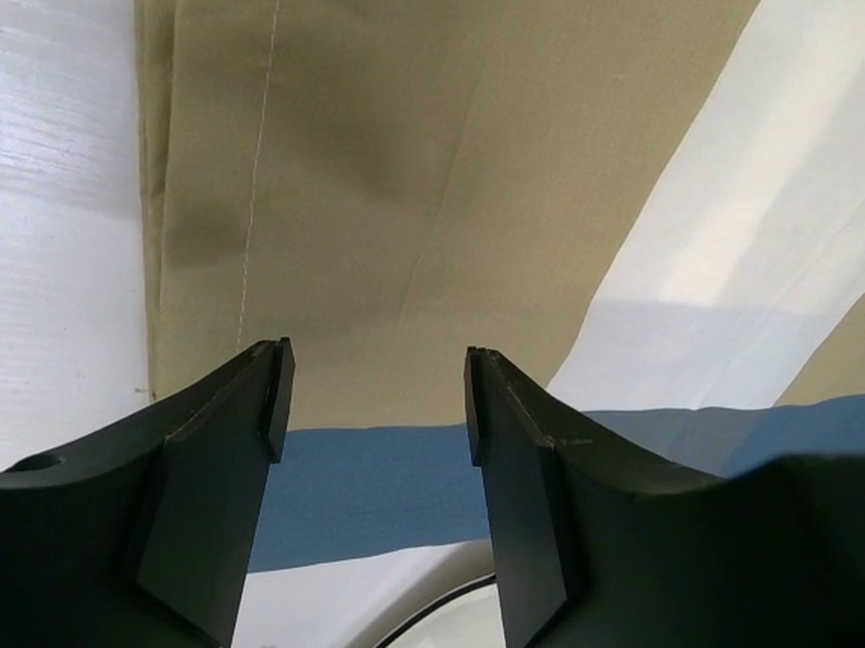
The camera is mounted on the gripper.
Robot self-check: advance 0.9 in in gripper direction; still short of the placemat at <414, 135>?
yes
